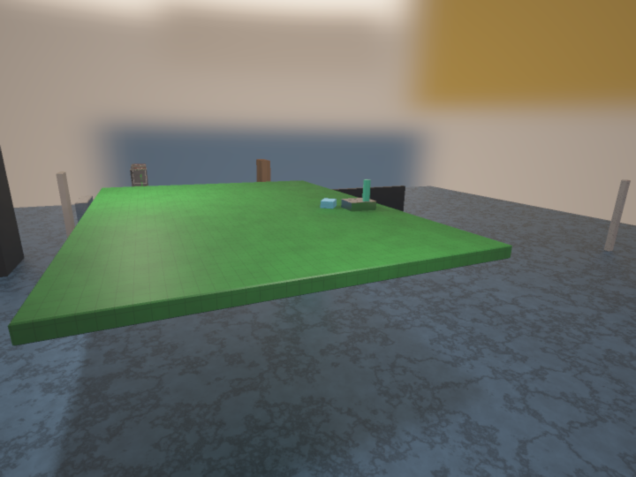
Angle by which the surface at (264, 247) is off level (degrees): 0
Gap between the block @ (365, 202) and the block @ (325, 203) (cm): 2
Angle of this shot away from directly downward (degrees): 74
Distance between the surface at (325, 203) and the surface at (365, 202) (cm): 12
